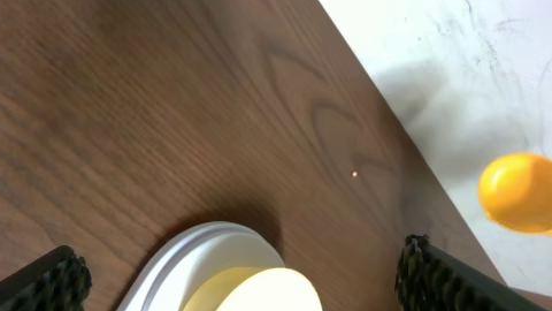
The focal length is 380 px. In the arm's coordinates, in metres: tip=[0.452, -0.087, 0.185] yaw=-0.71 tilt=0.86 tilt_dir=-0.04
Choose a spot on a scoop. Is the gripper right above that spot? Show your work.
Scoop: pixel (527, 183)
Spot straight below the gripper: (40, 191)
Gap right in the picture ~ 0.304 m
Gap up in the picture ~ 0.002 m
Picture right, in the arm's axes = (cos(yaw), sin(yaw)) = (cos(-0.71), sin(-0.71)) = (0.758, -0.652)
Picture up, in the arm's axes = (-sin(yaw), cos(yaw)) = (0.652, 0.758)
Move = gap right * picture right + gap up * picture up = 0.304 * (0.758, -0.652) + 0.002 * (0.652, 0.758) = (0.232, -0.197) m
New position = tip + move = (0.452, -0.087) + (0.232, -0.197) = (0.684, -0.284) m
Distance to move = sqrt(0.232**2 + (-0.197)**2) = 0.304 m
Lined up (within 0.02 m)? 0.304 >= 0.02, so no
